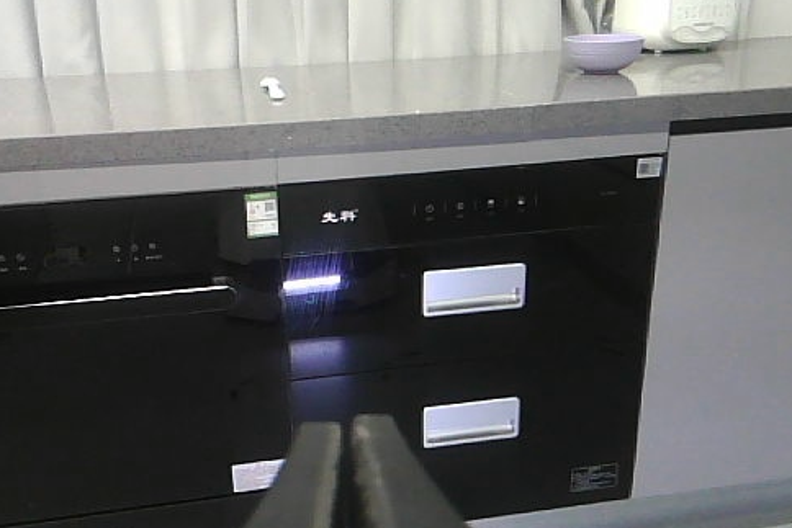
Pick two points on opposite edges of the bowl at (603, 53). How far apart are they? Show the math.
Physical size ≈ 11.5 cm
Edges: (567, 53), (639, 53)
Apparent size = 639 − 567 = 72 px
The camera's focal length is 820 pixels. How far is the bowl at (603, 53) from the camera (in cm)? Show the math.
Depth = focal length × physical size ÷ apparent size = 820 × 11.5 ÷ 72 = 131.0 cm
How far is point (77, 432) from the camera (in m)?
1.22
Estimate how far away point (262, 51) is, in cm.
169.0
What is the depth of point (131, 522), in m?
1.30
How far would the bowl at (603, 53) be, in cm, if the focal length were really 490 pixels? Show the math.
Depth = focal length × physical size ÷ apparent size = 490 × 11.5 ÷ 72 = 78.3 cm
